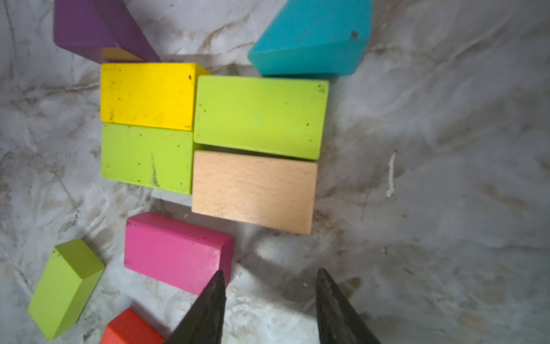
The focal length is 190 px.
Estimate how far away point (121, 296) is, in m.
0.133
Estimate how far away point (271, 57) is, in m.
0.071
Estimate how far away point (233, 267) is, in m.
0.109
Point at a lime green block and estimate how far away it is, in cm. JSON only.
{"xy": [73, 270], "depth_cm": 12.2}
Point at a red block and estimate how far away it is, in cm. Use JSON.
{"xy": [127, 330], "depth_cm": 12.0}
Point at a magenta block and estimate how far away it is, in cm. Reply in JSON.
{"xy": [178, 252], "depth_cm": 9.8}
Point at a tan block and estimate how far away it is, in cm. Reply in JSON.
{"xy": [256, 190], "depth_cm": 8.7}
